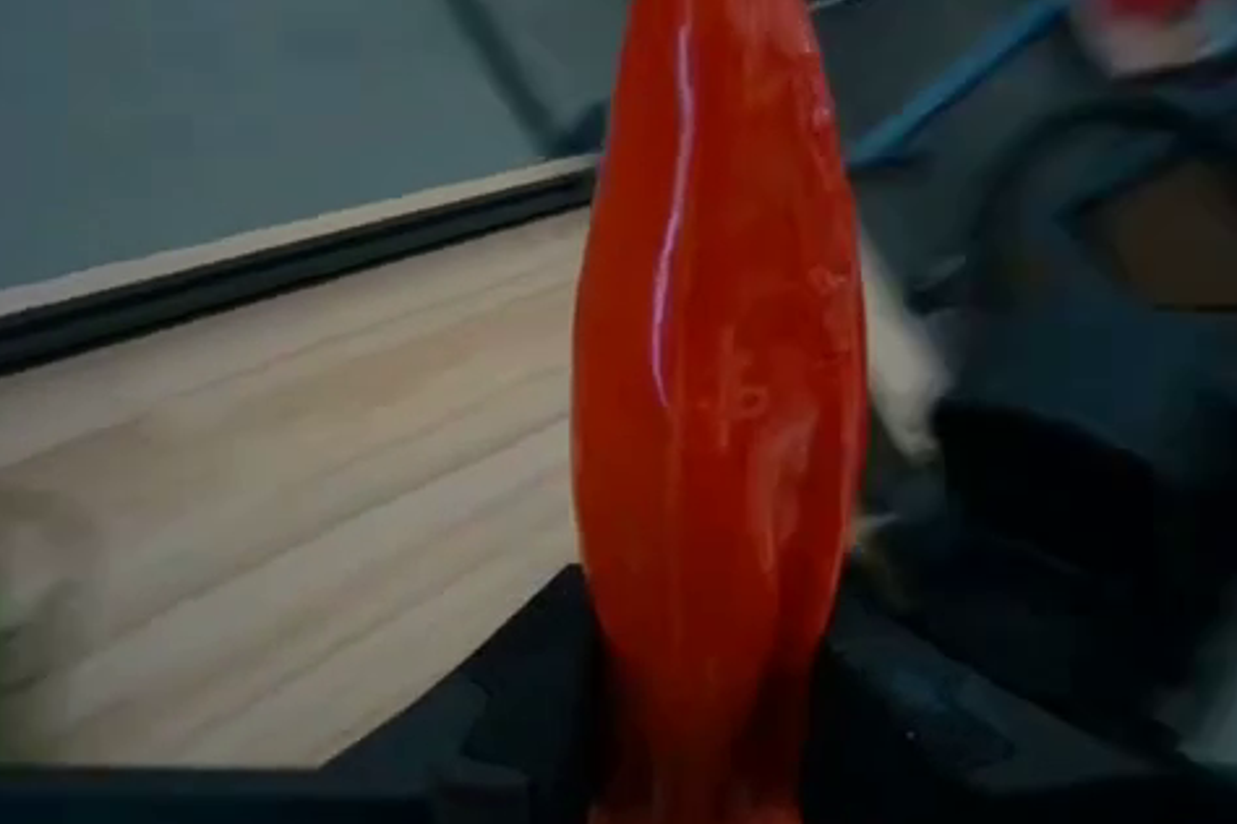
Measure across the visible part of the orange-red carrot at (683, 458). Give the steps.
Actual size ≈ 2.7 cm
Edge pixels: (575, 458), (862, 458)
Apparent size = 862 − 575 = 287 px
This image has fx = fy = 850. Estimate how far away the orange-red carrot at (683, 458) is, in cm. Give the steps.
Depth = focal length × actual size ÷ apparent size = 850 × 2.7 ÷ 287 = 8.0 cm
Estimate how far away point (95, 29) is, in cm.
133.5
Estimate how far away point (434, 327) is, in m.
0.515
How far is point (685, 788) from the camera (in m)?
0.082
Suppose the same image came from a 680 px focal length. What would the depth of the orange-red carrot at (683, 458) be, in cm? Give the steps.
Depth = focal length × actual size ÷ apparent size = 680 × 2.7 ÷ 287 = 6.4 cm
